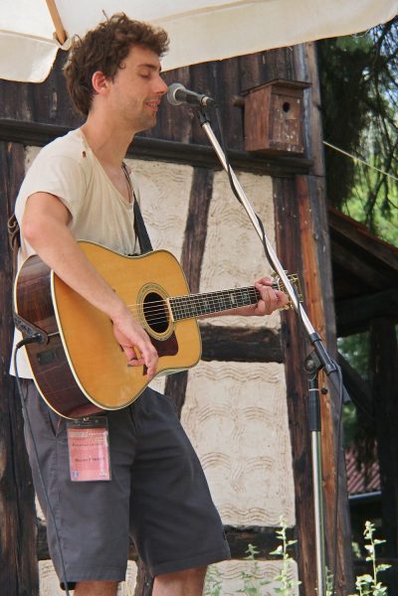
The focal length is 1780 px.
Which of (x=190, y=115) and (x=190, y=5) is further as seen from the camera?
(x=190, y=115)

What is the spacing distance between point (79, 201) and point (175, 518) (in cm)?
97

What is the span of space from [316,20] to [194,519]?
2.25 meters

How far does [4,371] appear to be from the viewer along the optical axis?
7492 mm

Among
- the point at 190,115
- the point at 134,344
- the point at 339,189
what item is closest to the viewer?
the point at 134,344

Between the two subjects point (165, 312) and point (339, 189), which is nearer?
point (165, 312)

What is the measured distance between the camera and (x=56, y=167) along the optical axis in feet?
16.3

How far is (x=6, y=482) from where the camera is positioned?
736 cm

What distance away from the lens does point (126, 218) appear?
5.38 meters

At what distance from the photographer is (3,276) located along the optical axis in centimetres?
750

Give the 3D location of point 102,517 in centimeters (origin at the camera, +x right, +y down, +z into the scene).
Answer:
(-26, 59, 478)

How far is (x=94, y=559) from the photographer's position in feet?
15.5

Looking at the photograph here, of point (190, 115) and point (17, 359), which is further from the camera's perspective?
point (190, 115)

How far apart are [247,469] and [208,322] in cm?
72

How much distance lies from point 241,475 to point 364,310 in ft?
18.7

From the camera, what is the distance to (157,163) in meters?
8.47

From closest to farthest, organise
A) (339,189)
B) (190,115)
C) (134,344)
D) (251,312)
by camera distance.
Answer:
(134,344) → (251,312) → (190,115) → (339,189)

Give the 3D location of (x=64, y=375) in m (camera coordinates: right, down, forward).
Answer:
(-0.36, 0.21, 4.79)

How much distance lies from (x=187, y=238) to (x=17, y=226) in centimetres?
336

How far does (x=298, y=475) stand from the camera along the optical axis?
28.3 ft

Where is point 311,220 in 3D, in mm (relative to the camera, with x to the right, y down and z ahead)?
(580, -401, 9119)

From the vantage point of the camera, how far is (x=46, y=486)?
4880 millimetres

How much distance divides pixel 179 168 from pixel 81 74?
10.2ft
